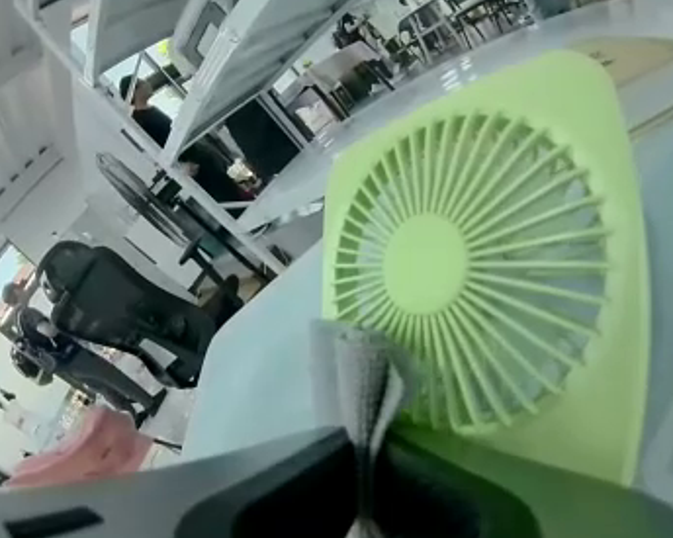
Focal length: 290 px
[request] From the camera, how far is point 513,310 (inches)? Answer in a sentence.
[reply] Looking through the camera, point 513,310 is about 2.9 inches away.
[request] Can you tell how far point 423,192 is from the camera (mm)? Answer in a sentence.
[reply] The distance between the lens and point 423,192 is 103 millimetres.
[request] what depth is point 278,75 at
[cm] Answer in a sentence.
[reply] Measured from the camera, point 278,75 is 117.3 centimetres away.
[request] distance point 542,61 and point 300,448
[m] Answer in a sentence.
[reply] The actual distance between point 542,61 and point 300,448 is close to 0.140 metres.
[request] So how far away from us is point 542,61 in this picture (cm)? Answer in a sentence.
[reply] Point 542,61 has a depth from the camera of 6.9 centimetres.
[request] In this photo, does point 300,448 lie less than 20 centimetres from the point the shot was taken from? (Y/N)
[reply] Y
